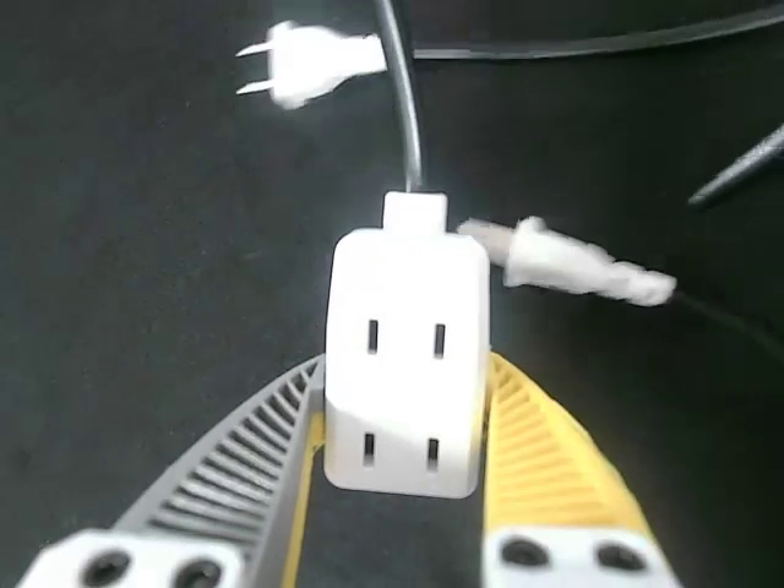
Moving from the white connector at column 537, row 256 to the plug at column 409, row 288, does the horizontal pixel coordinate increase?

No

Hooking the white connector and towing it leftward across the picture would take it which way, away from the centre or toward the centre?

Toward the centre

